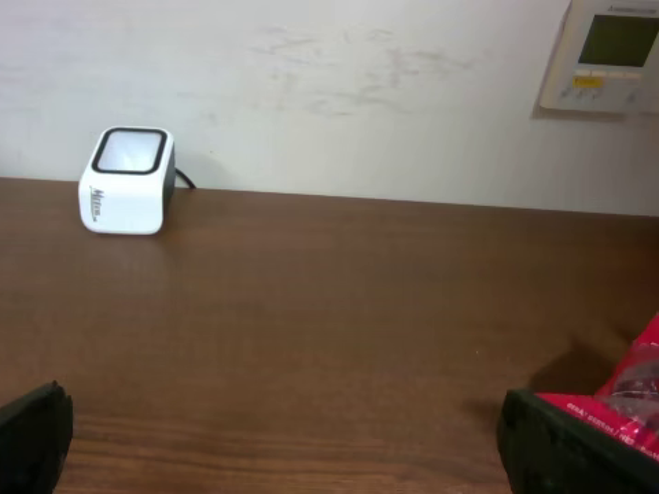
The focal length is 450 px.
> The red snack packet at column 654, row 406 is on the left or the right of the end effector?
right
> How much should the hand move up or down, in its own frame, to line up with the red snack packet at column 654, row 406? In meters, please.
0.105 down
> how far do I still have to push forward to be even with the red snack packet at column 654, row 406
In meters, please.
0.108
